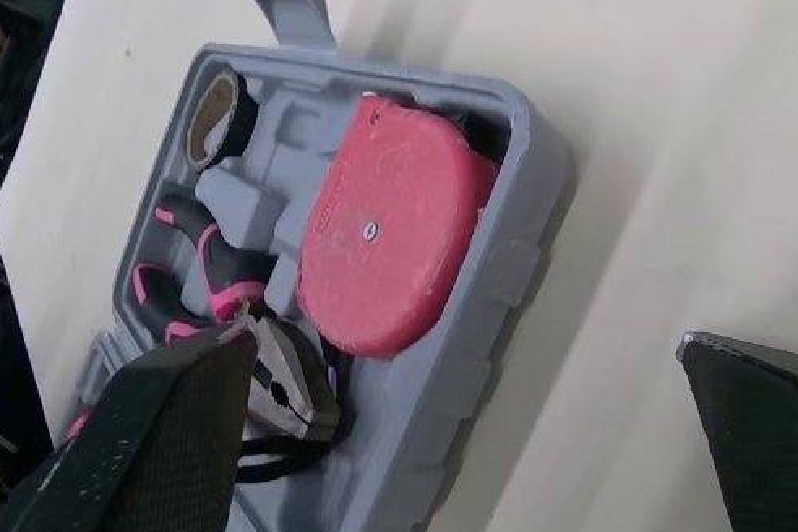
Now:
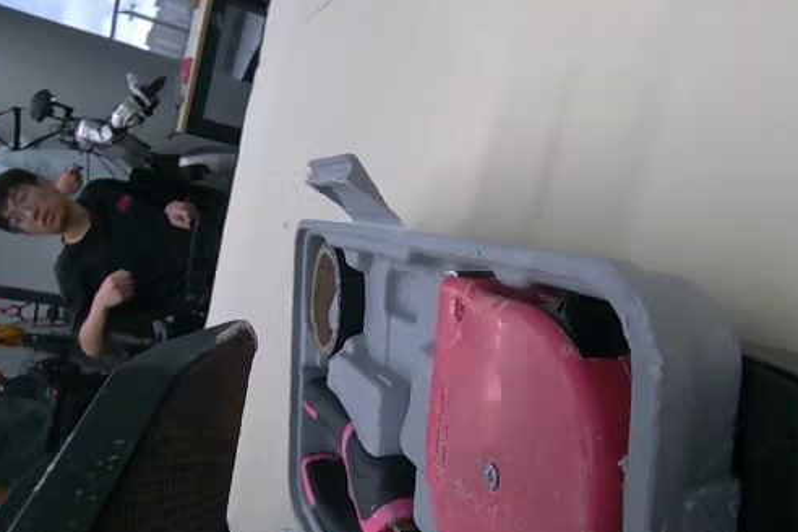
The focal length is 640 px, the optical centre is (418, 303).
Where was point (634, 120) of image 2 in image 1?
out of view
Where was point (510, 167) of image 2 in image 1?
[356, 12]
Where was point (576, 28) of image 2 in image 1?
out of view
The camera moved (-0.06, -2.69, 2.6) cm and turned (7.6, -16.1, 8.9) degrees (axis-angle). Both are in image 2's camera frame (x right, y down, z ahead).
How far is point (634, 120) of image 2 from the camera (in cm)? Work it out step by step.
In image 1: out of view, so can't triangulate
Estimated depth: about 14.7 cm
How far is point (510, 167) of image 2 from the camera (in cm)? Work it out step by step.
In image 1: (356, 12)
Lens distortion: small
Corrected for the turn = (356, 12) rotated by (-7.6, 16.1, -8.9) degrees = (499, 107)
Disparity in y = 107 - 167 = -60 px
Pixels from centre = 107 - 303 = -196 px
Depth = (focal length * move down - pixels from centre * move ahead) / disparity = (640 * (-2.69) - (-196) * 2.6) / (-60) = (-1721.6 - (-509.6)) / (-60) = -1212 / (-60) = 20.2 cm
